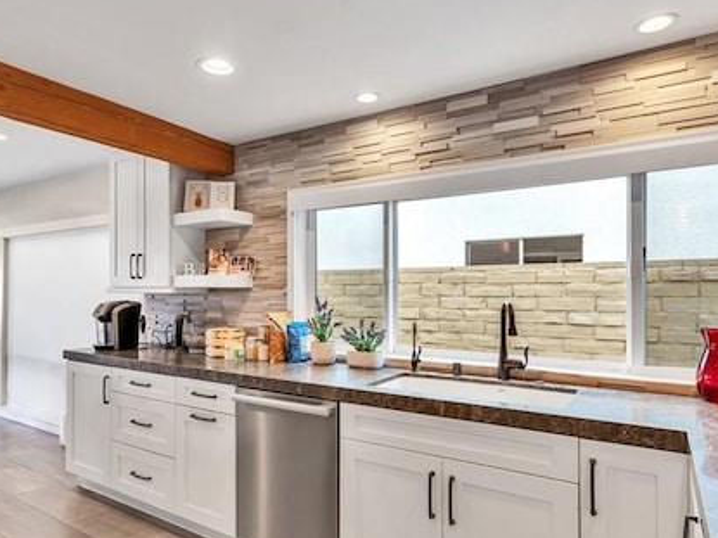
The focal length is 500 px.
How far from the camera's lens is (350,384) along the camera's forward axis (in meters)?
2.21

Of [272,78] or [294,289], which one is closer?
[272,78]

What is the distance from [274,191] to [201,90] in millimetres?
877

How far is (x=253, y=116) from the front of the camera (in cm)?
298

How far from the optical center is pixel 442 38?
2130 mm

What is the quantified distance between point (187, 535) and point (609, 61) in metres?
3.15

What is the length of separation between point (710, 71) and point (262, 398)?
2.32 meters

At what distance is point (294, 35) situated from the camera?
81.5 inches

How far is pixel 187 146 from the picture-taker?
10.5 feet

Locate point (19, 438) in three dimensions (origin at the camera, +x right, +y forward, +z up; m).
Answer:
(-3.15, 4.35, -1.57)

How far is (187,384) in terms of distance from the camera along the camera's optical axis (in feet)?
8.57

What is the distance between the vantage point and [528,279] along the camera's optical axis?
2621 mm

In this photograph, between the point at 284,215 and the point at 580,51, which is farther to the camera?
the point at 284,215

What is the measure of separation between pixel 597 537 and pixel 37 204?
5.32m

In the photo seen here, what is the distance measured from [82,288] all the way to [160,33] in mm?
3259

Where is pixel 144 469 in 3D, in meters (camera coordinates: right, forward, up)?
(-1.25, 2.77, -1.17)

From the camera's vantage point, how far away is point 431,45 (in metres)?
2.18

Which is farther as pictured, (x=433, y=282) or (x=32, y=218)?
(x=32, y=218)

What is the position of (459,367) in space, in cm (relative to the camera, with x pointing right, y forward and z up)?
(50, 259, -51)

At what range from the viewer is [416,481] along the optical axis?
196 centimetres

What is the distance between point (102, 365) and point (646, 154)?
3100 mm

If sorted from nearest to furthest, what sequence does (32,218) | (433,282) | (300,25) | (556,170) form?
1. (300,25)
2. (556,170)
3. (433,282)
4. (32,218)

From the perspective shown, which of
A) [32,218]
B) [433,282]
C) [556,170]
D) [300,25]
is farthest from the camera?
[32,218]
